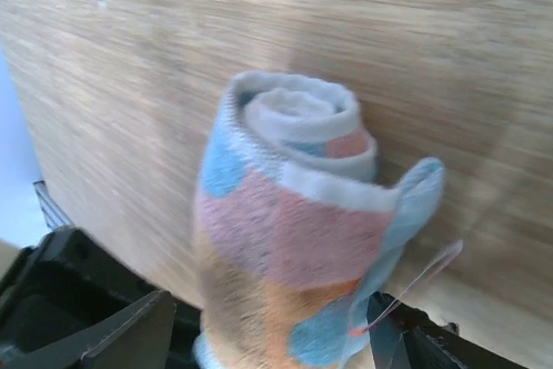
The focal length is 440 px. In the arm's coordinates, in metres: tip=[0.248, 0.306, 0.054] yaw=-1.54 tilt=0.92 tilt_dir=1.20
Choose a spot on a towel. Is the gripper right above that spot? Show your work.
Towel: at (299, 237)
Spot straight below the gripper: (353, 260)
Error right in the picture ≈ 0.020 m (measured in the arm's xy plane; from this camera angle, the point appears left of the landing spot)
Error up in the picture ≈ 0.037 m
Picture right, in the arm's axes = (cos(yaw), sin(yaw)) = (cos(-1.54), sin(-1.54)) = (0.031, -1.000)
Picture up, in the arm's axes = (-sin(yaw), cos(yaw)) = (1.000, 0.031)
Move = error right × picture right + error up × picture up = 0.020 × (0.031, -1.000) + 0.037 × (1.000, 0.031) = (0.038, -0.019) m
Target = tip + move = (0.248, 0.306) + (0.038, -0.019) = (0.286, 0.287) m
Length of the move = √(0.038² + (-0.019)²) = 0.042 m
Lined up (within 0.02 m)? 0.042 ≥ 0.02, so no
